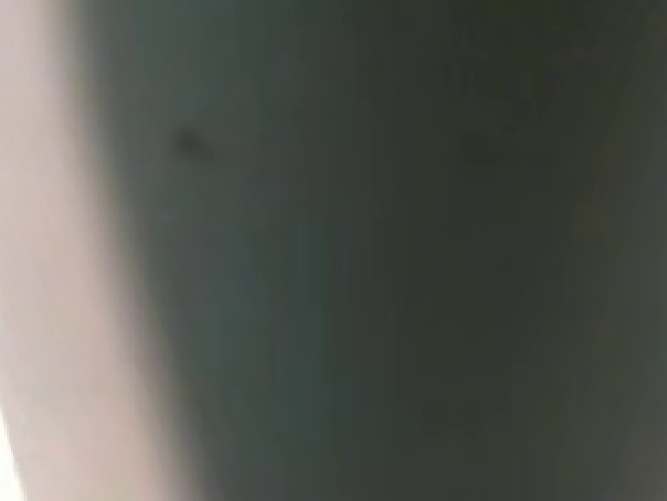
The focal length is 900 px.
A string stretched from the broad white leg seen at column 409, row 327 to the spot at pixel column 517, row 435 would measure 9 millimeters.
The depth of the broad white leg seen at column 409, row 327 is 44 millimeters.
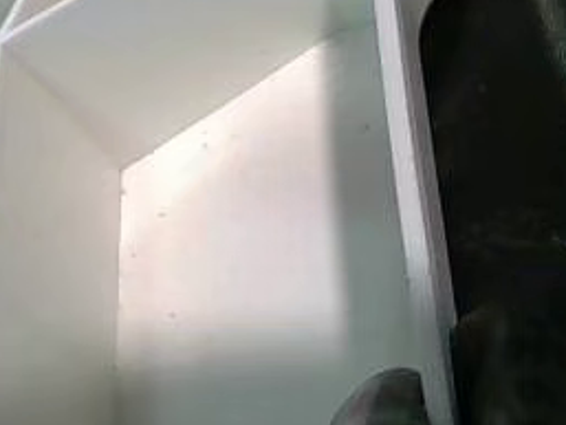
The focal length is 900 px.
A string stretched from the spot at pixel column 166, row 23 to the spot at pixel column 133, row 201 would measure 32 millimeters.
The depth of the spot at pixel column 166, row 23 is 151 millimeters.
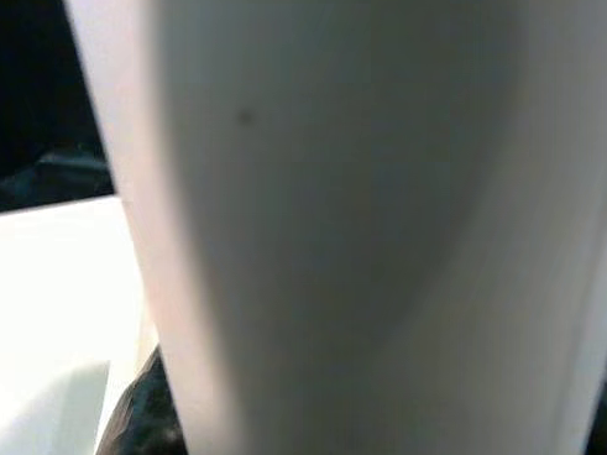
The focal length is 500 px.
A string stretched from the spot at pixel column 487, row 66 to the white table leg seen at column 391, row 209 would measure 14 millimeters.
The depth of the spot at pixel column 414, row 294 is 48 millimeters.
